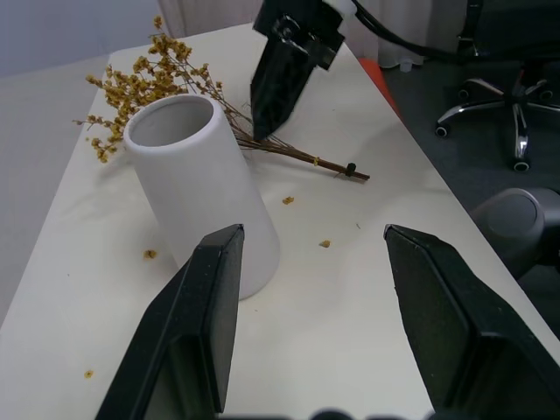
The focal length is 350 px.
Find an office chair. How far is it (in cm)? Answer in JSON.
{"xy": [520, 131], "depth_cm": 127.1}
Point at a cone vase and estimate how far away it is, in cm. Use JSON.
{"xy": [197, 175], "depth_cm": 17.6}
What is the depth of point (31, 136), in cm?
44.9
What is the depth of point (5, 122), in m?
0.48
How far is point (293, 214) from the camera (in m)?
0.29
